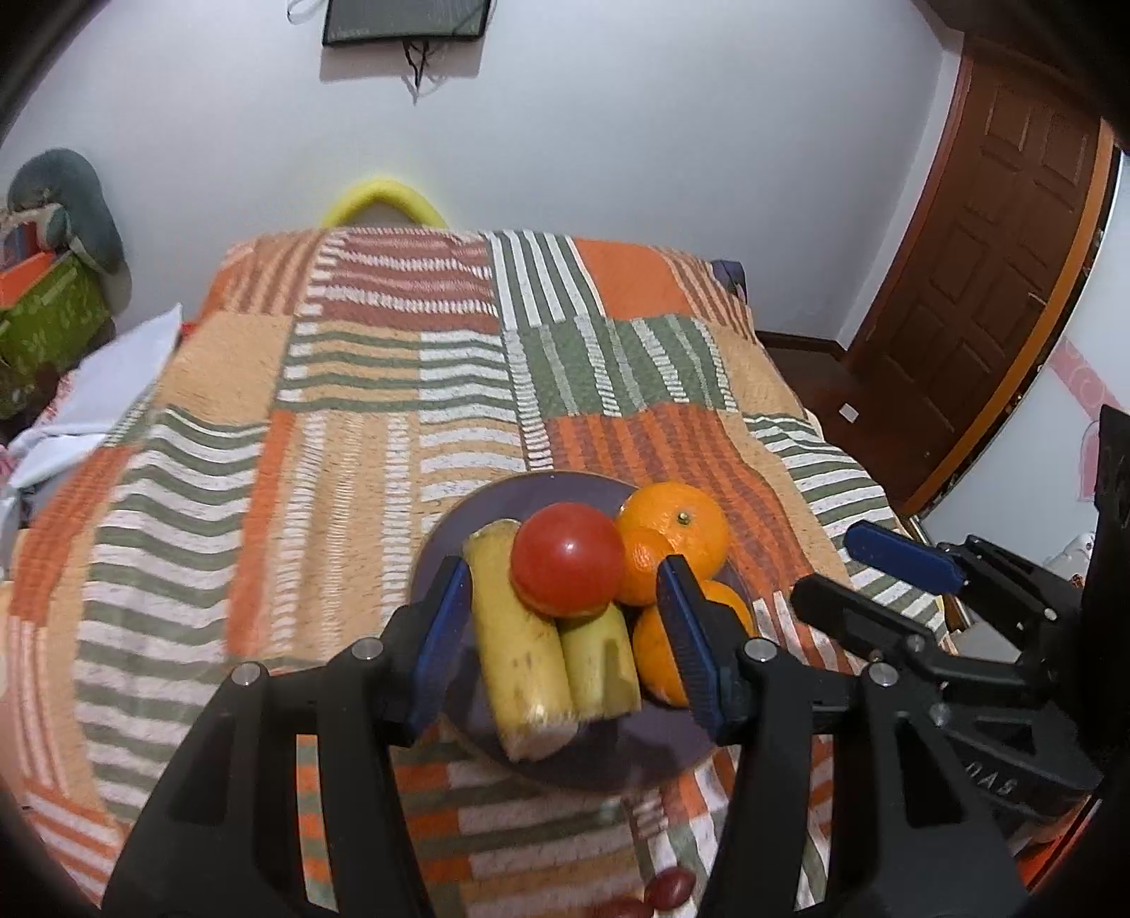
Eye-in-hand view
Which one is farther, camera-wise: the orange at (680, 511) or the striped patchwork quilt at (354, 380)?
The striped patchwork quilt.

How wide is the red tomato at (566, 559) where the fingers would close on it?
4.6 cm.

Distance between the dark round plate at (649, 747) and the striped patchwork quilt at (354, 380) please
31.8 cm.

